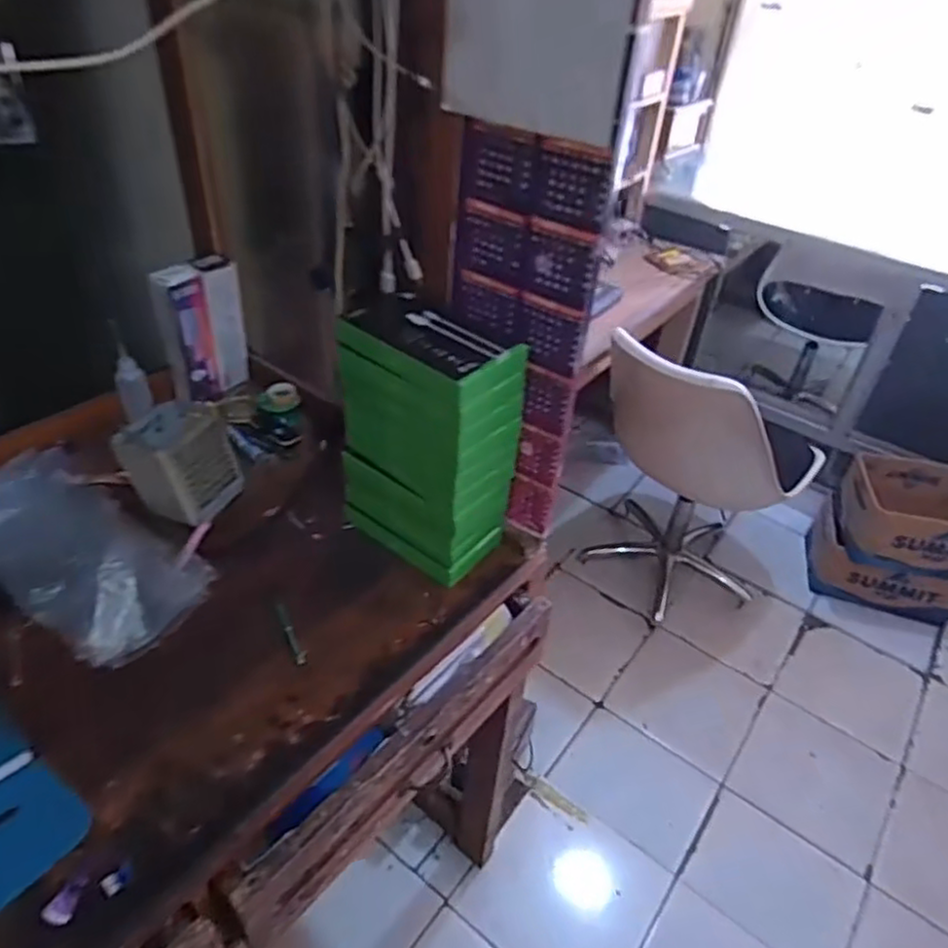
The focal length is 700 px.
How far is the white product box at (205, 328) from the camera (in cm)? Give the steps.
Opposite edges: (188, 262), (218, 398)
Real size across the line of sight ≈ 18.5 cm
Size in pixels = sqrt((218 - 188)^2 + (398 - 262)^2) = 139 px
Depth = focal length * real size / size in pixels = 700 * 18.5 / 139 = 93.2 cm
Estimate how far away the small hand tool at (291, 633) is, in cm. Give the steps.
Opposite edges: (276, 601), (304, 665)
Real size across the line of sight ≈ 6.7 cm
Size in pixels = sqrt((304 - 276)^2 + (665 - 601)^2) = 70 px
Depth = focal length * real size / size in pixels = 700 * 6.7 / 70 = 67.0 cm
